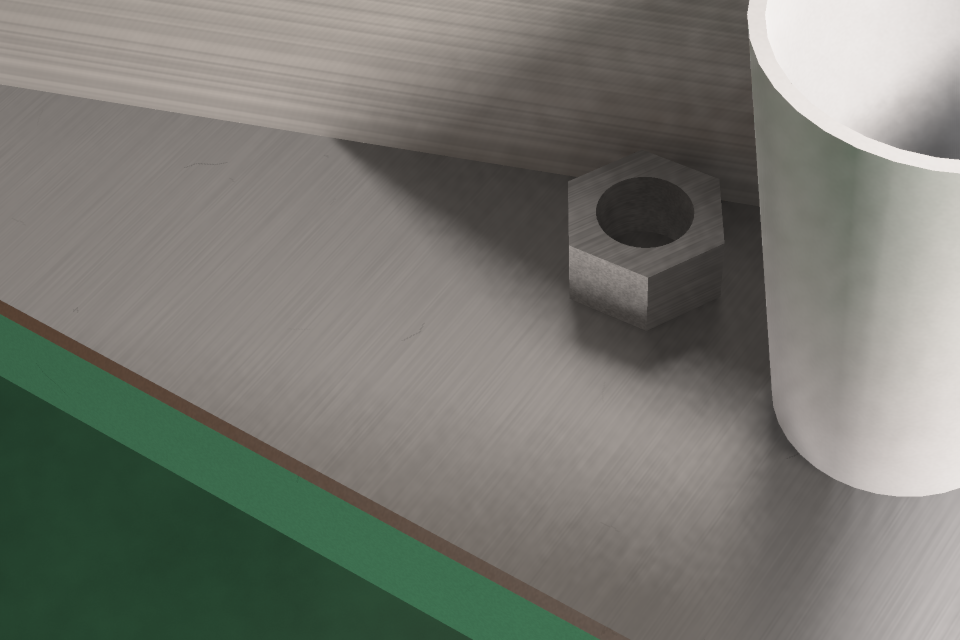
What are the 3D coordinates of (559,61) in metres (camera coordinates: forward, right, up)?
(0.440, 0.017, 0.055)

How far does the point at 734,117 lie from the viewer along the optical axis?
0.439 meters

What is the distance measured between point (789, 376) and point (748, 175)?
69 millimetres

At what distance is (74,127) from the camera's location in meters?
0.482

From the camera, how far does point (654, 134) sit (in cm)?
44.9

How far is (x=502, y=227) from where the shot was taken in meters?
0.456

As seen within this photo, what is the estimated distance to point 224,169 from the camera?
47.1cm

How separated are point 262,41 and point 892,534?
0.175 meters

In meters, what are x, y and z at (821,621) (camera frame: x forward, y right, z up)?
(0.387, 0.064, -0.056)

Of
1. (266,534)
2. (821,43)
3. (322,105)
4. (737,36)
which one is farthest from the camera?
(266,534)

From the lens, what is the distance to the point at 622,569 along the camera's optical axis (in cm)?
39.6

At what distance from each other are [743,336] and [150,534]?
80.2 cm

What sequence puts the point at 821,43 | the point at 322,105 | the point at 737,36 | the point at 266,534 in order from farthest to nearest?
the point at 266,534, the point at 322,105, the point at 737,36, the point at 821,43

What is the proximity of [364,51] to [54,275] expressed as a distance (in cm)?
8.3

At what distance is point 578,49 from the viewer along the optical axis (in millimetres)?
436

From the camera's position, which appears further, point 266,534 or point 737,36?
point 266,534

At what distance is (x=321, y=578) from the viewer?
116.3cm

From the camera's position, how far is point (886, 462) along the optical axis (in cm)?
39.5

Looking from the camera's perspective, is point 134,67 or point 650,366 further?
point 134,67

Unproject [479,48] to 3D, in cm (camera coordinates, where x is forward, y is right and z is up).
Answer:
(44.3, 0.0, 5.8)

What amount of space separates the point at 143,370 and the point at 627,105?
117 millimetres

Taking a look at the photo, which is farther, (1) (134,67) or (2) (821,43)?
(1) (134,67)

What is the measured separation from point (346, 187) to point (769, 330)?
0.369ft
